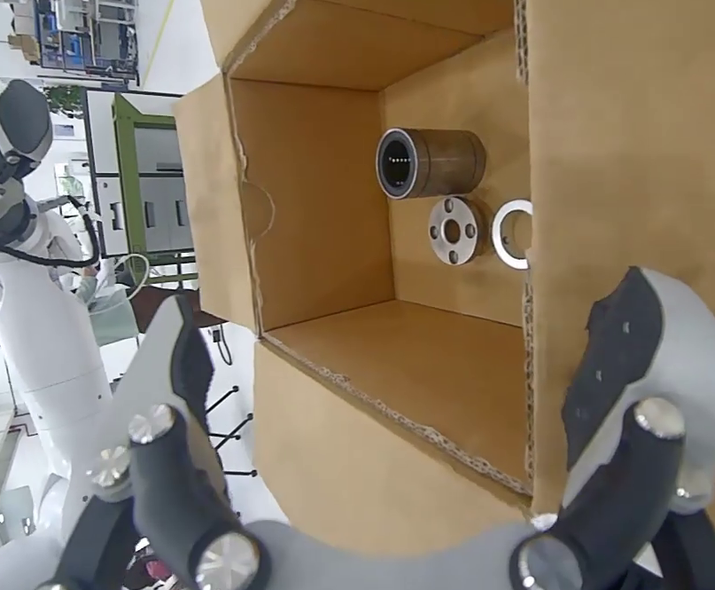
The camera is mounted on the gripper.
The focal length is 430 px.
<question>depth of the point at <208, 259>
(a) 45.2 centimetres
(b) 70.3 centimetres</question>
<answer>(a) 45.2 centimetres</answer>
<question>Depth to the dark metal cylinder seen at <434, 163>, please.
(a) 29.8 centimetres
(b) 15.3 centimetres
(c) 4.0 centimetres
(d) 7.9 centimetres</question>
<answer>(a) 29.8 centimetres</answer>
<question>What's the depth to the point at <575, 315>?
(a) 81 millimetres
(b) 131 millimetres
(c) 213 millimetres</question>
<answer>(b) 131 millimetres</answer>
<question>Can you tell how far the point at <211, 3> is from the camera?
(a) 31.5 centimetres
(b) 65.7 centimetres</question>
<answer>(a) 31.5 centimetres</answer>
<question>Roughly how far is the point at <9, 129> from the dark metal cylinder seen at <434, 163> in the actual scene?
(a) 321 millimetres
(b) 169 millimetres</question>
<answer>(a) 321 millimetres</answer>
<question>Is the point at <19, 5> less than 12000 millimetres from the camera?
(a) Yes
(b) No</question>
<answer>(a) Yes</answer>
